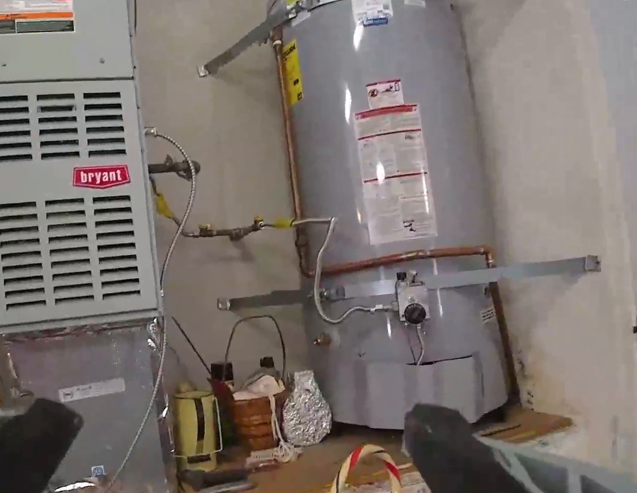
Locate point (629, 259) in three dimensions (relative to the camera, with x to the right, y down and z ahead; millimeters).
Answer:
(830, 27, 1387)

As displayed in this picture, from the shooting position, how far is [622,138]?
4.543 ft

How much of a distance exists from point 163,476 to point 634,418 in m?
1.235

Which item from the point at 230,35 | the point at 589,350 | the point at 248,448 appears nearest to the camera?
the point at 248,448

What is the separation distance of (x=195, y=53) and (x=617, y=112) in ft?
4.596

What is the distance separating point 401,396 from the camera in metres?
1.369

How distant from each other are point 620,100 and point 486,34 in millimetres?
544

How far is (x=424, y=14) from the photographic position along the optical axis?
61.62 inches

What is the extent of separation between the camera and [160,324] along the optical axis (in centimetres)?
122.3

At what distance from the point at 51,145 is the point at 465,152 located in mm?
1155

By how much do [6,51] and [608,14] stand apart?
4.865 ft

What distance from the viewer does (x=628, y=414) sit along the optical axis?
1.361 m

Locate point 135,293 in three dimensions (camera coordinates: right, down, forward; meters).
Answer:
(-0.370, 0.092, 1.023)

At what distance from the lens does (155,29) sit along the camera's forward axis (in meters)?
1.866

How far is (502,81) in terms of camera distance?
1703mm

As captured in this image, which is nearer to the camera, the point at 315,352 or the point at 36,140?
the point at 36,140

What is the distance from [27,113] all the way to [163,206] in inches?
27.78

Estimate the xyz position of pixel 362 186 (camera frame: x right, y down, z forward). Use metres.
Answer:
(0.133, -0.173, 1.501)

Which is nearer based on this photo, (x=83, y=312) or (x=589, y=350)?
(x=83, y=312)

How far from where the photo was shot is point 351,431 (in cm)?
157.0

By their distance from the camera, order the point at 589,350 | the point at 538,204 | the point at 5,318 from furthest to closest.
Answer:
the point at 538,204, the point at 589,350, the point at 5,318

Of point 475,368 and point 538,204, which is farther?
point 538,204

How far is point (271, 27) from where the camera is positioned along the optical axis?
1.672 metres
